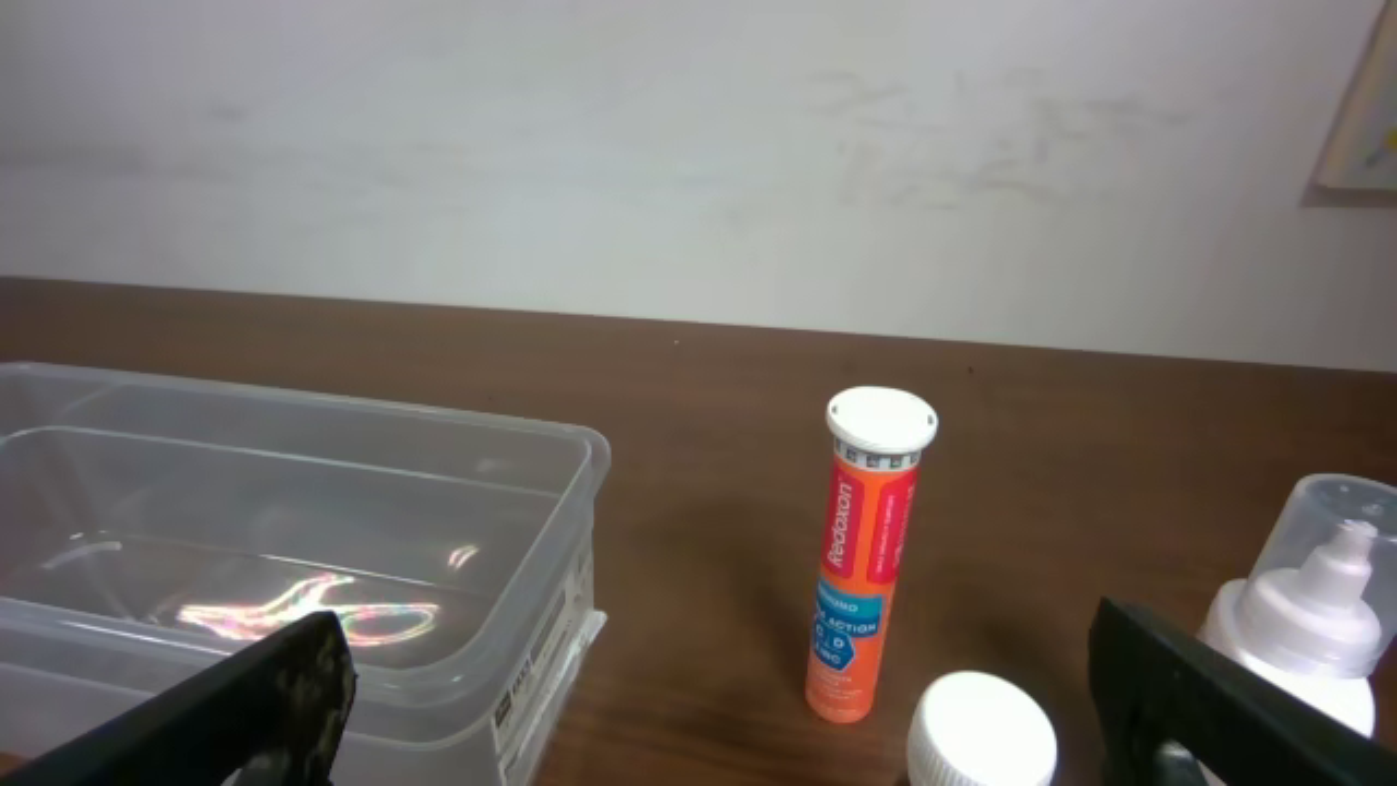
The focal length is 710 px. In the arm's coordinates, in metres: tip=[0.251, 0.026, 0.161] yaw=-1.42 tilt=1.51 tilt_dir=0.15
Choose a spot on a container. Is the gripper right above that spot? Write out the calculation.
Container: pixel (880, 418)
Going straight down, the gripper lands: below the image
Gap right in the image ≈ 0.058 m
Gap up in the image ≈ 0.125 m
Image right, in the arm's axes = (cos(yaw), sin(yaw)) = (cos(-1.42), sin(-1.42)) = (0.150, -0.989)
Image up, in the arm's axes = (-sin(yaw), cos(yaw)) = (0.989, 0.150)
Move = gap right × image right + gap up × image up = 0.058 × (0.150, -0.989) + 0.125 × (0.989, 0.150) = (0.132, -0.039) m
Goal = tip + move = (0.251, 0.026) + (0.132, -0.039) = (0.383, -0.013) m
Distance to move = √(0.132² + (-0.039)²) = 0.138 m
Lined up (within 0.02 m)? 0.138 ≥ 0.02, so no
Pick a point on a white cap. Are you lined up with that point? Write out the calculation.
White cap: pixel (983, 743)
Going straight down, the gripper lands: below the image
Gap right in the image ≈ 0.061 m
Gap up in the image ≈ 0.029 m
Image right, in the arm's axes = (cos(yaw), sin(yaw)) = (cos(-1.42), sin(-1.42)) = (0.150, -0.989)
Image up, in the arm's axes = (-sin(yaw), cos(yaw)) = (0.989, 0.150)
Move = gap right × image right + gap up × image up = 0.061 × (0.150, -0.989) + 0.029 × (0.989, 0.150) = (0.038, -0.056) m
Goal = tip + move = (0.251, 0.026) + (0.038, -0.056) = (0.289, -0.030) m
Distance to move = √(0.038² + (-0.056)²) = 0.068 m
Lined up (within 0.02 m)? 0.068 ≥ 0.02, so no
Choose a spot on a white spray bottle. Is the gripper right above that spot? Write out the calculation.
White spray bottle: pixel (1302, 621)
Going straight down, the gripper lands: below the image
Gap right in the image ≈ 0.157 m
Gap up in the image ≈ 0.065 m
Image right, in the arm's axes = (cos(yaw), sin(yaw)) = (cos(-1.42), sin(-1.42)) = (0.150, -0.989)
Image up, in the arm's axes = (-sin(yaw), cos(yaw)) = (0.989, 0.150)
Move = gap right × image right + gap up × image up = 0.157 × (0.150, -0.989) + 0.065 × (0.989, 0.150) = (0.088, -0.146) m
Goal = tip + move = (0.251, 0.026) + (0.088, -0.146) = (0.339, -0.120) m
Distance to move = √(0.088² + (-0.146)²) = 0.170 m
Lined up (within 0.02 m)? 0.170 ≥ 0.02, so no
